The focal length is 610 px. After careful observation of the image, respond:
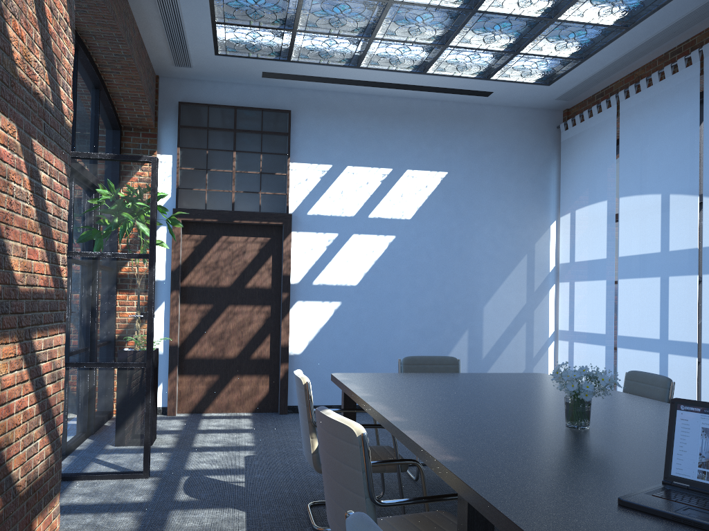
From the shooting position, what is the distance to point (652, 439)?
263 cm

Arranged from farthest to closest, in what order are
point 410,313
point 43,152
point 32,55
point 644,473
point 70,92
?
1. point 410,313
2. point 70,92
3. point 43,152
4. point 32,55
5. point 644,473

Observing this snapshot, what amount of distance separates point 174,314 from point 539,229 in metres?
4.79

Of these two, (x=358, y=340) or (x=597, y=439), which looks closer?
(x=597, y=439)

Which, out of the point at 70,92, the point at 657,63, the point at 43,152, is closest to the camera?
the point at 43,152

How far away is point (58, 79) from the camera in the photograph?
3373 mm

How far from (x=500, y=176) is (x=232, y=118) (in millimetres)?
3496

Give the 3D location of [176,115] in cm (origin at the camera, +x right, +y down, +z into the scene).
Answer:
(-212, -209, 731)

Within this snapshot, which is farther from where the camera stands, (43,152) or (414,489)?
(414,489)

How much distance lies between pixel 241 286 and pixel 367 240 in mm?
1656

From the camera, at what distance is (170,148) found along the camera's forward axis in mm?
7290

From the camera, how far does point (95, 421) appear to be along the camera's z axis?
4.63 meters

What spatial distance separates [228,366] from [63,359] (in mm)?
3871

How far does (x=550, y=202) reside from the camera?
322 inches

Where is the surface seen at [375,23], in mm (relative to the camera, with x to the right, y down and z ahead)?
(199, -2522, 5792)

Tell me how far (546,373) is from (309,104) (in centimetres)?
464

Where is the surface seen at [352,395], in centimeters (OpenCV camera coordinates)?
(-2, 66, 387)

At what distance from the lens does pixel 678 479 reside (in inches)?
73.7

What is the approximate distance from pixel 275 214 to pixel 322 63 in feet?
5.98

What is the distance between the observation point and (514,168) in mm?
8084

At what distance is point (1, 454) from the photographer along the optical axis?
268 cm

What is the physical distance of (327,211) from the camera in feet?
25.0

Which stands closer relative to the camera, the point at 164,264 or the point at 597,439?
the point at 597,439
